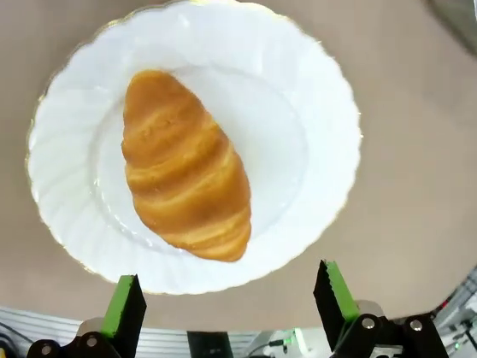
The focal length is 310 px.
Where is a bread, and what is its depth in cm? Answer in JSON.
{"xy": [185, 173], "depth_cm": 15.6}
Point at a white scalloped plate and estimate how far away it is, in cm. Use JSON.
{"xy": [278, 95], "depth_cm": 17.3}
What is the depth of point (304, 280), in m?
0.305
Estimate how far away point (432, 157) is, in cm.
23.7
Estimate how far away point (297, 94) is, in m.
0.173
